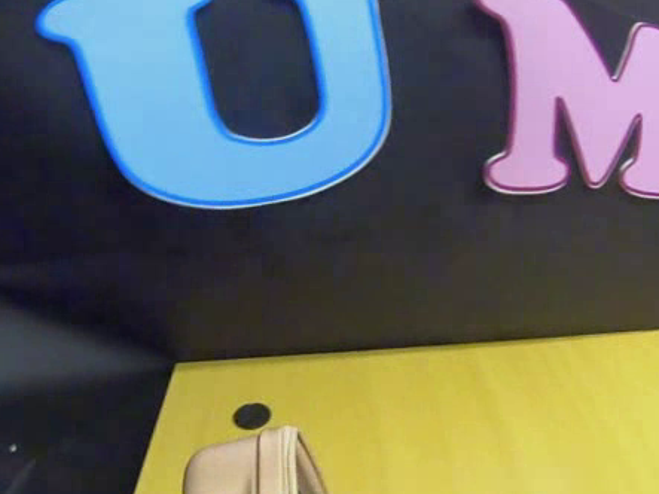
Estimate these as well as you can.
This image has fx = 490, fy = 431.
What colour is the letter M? Pink with a darker pink edge
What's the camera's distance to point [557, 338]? 78.2 cm
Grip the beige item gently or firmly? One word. Gently
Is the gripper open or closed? It can't be told, because no gripper jaws are clearly visible.
